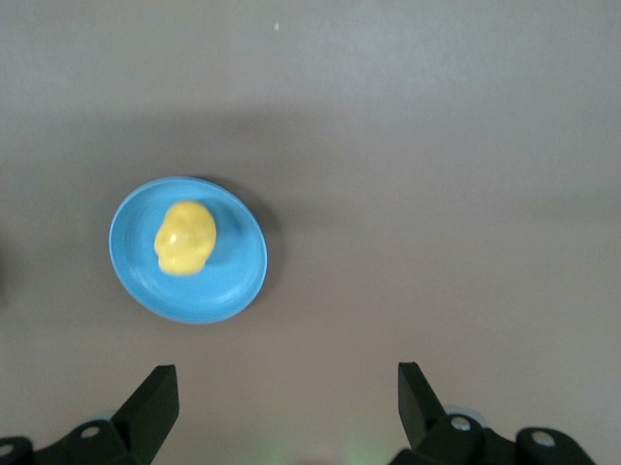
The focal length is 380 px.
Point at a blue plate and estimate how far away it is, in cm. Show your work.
Location: (210, 295)
Edge pixels: (110, 250), (266, 250)
Apparent size = 266 - 110 = 156 px
Real size ~ 19.8 cm
Distance from the camera = focal length * real size / apparent size = 380 * 19.8 / 156 = 48.2 cm
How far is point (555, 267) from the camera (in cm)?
49.7
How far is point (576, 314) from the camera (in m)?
0.52
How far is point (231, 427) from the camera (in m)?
0.61
